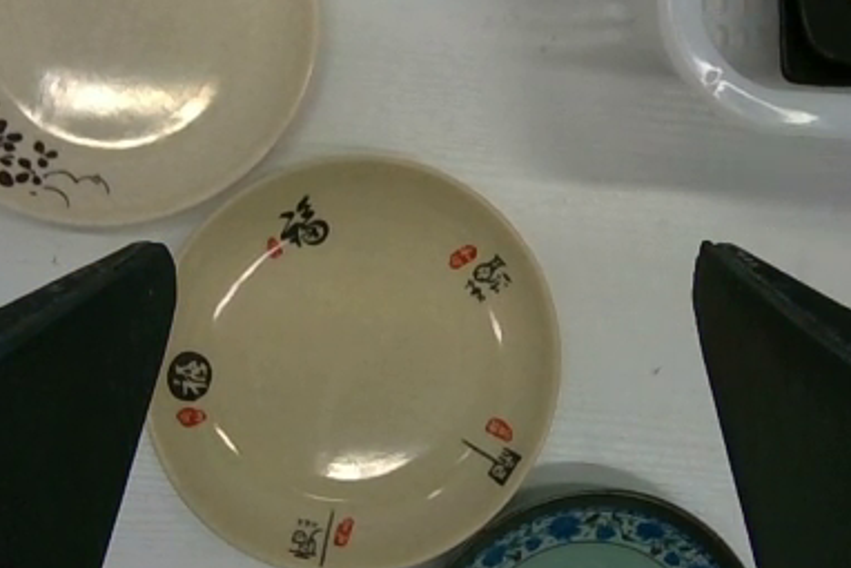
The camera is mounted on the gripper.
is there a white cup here no
